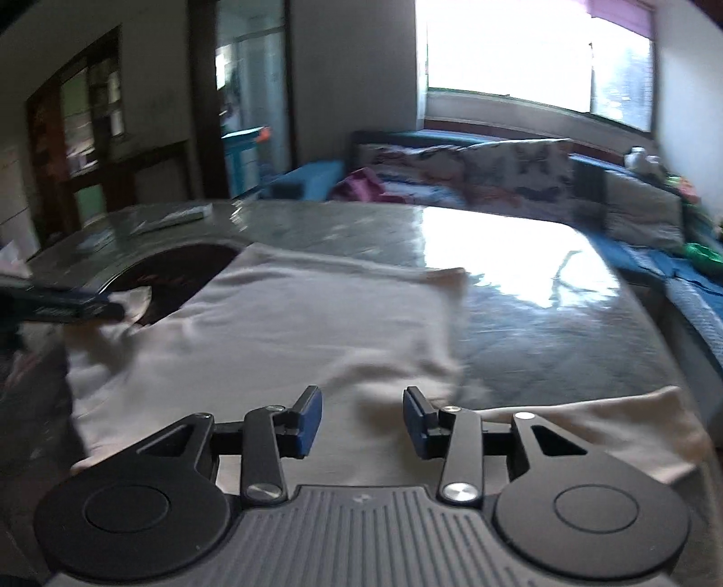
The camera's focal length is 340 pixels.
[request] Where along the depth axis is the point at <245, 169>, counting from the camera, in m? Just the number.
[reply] 3.12
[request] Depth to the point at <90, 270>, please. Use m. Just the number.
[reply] 0.43
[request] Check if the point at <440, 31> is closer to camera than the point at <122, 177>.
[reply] Yes
